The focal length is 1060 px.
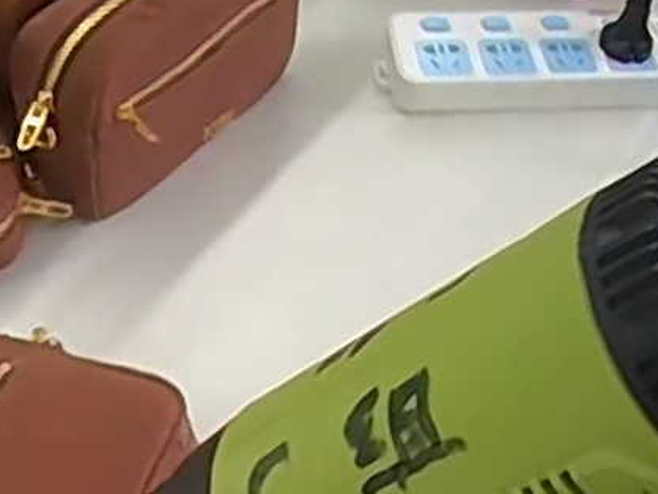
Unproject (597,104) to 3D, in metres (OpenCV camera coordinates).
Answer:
(0.164, -0.087, 0.642)

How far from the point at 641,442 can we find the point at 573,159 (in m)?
0.468

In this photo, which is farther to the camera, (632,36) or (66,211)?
(632,36)

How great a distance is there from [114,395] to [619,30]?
0.391 meters

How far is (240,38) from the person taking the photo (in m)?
0.603

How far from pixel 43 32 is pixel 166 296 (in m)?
0.160

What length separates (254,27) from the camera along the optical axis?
2.012 ft

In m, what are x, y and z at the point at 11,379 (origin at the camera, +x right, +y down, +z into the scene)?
(-0.138, 0.057, 0.473)

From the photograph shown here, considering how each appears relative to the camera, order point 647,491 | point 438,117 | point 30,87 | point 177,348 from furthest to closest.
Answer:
1. point 438,117
2. point 177,348
3. point 30,87
4. point 647,491

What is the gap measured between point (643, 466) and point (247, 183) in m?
0.441

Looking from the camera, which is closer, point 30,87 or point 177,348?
point 30,87

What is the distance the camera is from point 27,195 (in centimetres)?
56.6

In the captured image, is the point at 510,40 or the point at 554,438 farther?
the point at 510,40

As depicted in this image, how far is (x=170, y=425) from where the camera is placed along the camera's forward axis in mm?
454

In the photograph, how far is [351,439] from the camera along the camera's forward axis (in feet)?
0.820

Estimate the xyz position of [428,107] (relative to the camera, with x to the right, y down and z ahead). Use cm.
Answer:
(6.2, -8.6, 65.3)

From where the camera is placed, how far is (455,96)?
0.650 m

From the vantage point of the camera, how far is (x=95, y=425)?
45.6cm

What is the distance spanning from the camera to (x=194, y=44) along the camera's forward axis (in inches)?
22.23

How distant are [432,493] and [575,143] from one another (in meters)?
0.450

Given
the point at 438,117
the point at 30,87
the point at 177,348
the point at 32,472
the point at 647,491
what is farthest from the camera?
the point at 438,117

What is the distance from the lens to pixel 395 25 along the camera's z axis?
672 mm

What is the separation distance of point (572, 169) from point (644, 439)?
1.533 ft
